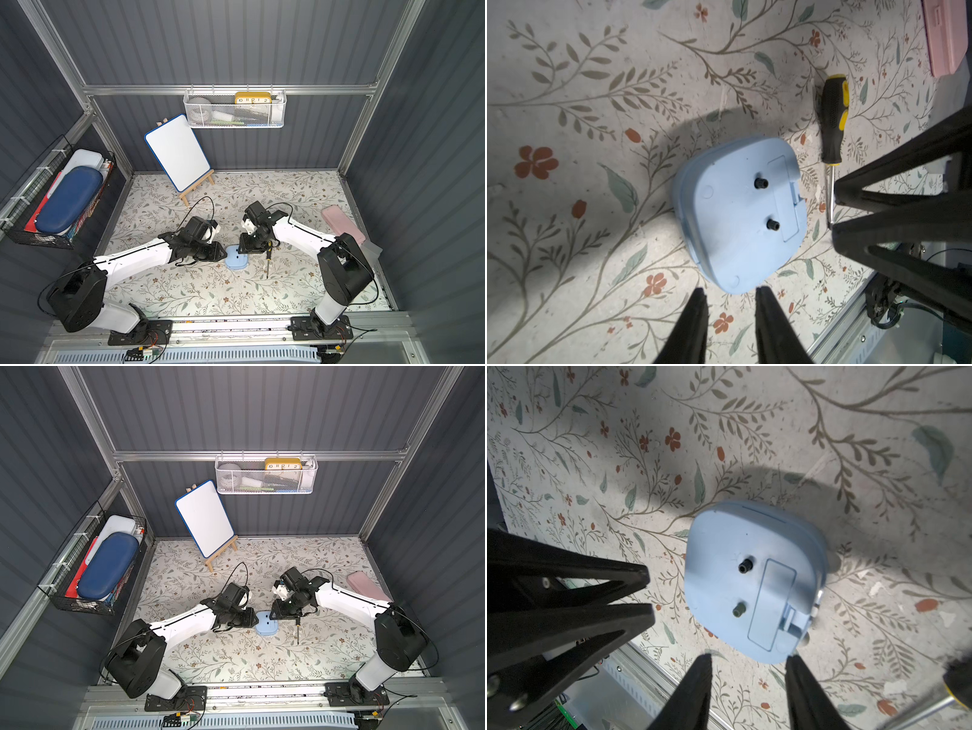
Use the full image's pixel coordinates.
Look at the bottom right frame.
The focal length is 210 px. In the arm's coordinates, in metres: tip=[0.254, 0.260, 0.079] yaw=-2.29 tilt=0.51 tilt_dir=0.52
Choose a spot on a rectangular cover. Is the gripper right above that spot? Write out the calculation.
Rectangular cover: pixel (772, 604)
Spot straight below the gripper: (778, 623)
Offset right in the picture ≈ -0.004 m
Offset up in the picture ≈ 0.011 m
Picture right, in the arm's axes = (cos(yaw), sin(yaw)) = (cos(-2.29), sin(-2.29)) = (-0.659, -0.752)
Picture up, in the arm's axes = (-sin(yaw), cos(yaw)) = (0.752, -0.659)
Move = offset right · picture right + offset up · picture up = -0.004 · (-0.659, -0.752) + 0.011 · (0.752, -0.659) = (0.011, -0.004) m
New position = tip + move = (0.254, 0.260) + (0.011, -0.004) = (0.265, 0.256) m
Distance to move = √(0.011² + (-0.004)²) = 0.012 m
Lined up (within 0.02 m)? 0.012 < 0.02, so yes
